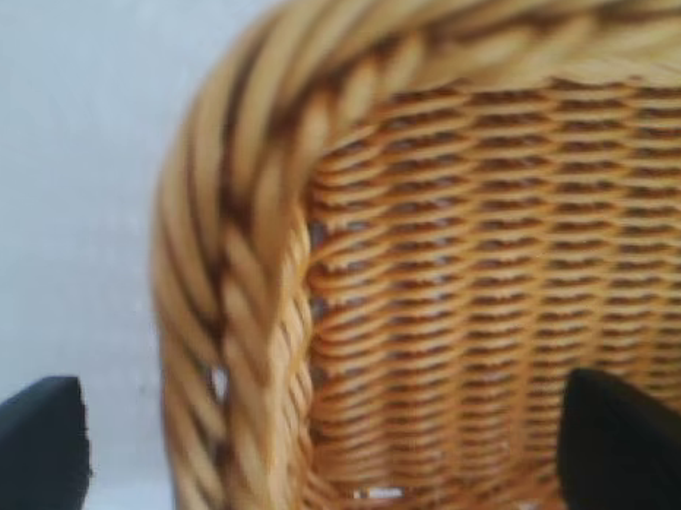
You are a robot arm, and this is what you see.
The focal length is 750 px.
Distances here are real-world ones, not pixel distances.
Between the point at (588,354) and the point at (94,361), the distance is 139 millimeters.
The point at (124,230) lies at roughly 188 millimeters from the camera.
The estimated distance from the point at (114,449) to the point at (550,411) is 128 millimeters.
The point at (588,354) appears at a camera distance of 220 millimeters.
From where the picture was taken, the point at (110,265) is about 191 millimeters away.
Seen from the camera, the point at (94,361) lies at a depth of 200 millimeters.
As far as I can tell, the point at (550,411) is 226 millimeters from the camera.
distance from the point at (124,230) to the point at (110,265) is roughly 10 millimeters
